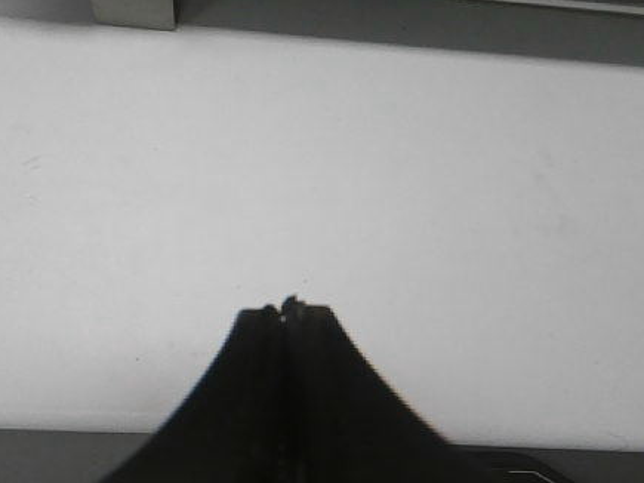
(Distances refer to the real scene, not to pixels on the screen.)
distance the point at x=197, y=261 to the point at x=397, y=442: 0.226 m
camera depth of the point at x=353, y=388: 0.092 m
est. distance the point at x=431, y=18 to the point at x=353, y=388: 0.270 m
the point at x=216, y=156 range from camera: 0.305 m
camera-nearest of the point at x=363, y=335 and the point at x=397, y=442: The point at x=397, y=442
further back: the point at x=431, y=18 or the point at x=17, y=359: The point at x=431, y=18
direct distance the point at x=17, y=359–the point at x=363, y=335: 0.137 m
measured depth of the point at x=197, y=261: 0.297 m
